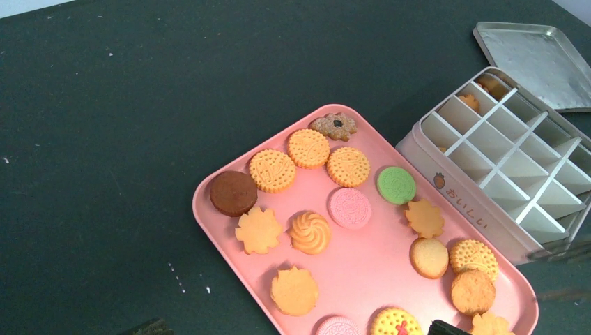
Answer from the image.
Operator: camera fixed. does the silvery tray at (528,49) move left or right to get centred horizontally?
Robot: Left.
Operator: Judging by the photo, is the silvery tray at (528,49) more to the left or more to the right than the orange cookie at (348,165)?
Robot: Right.
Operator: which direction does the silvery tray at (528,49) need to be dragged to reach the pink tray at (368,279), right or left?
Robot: Left.
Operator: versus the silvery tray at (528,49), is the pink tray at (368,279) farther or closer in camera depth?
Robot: Closer.
